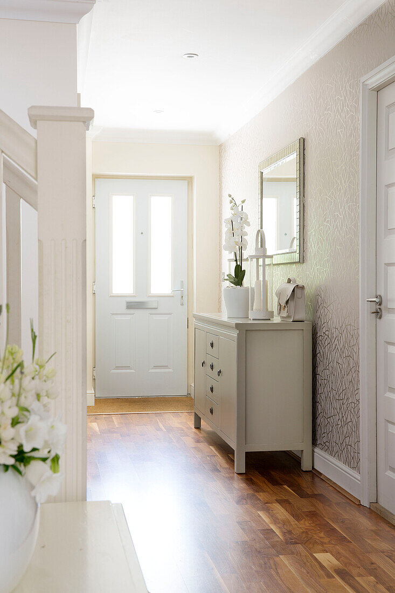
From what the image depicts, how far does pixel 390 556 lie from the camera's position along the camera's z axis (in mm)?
2246

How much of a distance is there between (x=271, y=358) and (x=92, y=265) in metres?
2.78

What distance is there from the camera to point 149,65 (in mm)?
3803

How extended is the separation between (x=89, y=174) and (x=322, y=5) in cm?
300

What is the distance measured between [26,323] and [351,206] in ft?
5.65

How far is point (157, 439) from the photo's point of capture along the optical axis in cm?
409

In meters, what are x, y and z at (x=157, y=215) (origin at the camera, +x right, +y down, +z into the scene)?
(-0.41, -0.82, 5.80)

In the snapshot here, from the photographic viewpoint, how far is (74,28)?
2658mm

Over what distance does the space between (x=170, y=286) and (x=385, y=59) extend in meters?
3.55

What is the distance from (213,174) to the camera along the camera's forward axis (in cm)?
577

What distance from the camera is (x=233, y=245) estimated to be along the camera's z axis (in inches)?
150

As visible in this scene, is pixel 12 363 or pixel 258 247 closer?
pixel 12 363

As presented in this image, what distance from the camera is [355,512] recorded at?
2.72 m

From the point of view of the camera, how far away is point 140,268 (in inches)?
227

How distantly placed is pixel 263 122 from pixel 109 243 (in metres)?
2.05

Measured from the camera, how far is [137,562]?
33.7 inches

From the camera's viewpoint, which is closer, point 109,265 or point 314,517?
point 314,517

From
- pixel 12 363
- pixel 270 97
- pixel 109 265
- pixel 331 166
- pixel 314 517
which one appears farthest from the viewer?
pixel 109 265

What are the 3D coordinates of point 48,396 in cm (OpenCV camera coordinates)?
(-18, 12, 70)

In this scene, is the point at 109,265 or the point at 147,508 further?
the point at 109,265

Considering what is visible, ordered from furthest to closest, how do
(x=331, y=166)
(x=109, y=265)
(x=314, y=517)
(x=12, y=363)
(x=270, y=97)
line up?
(x=109, y=265), (x=270, y=97), (x=331, y=166), (x=314, y=517), (x=12, y=363)

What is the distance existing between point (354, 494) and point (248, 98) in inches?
121

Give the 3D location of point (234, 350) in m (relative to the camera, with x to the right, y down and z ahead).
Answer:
(0.22, 0.32, 3.40)
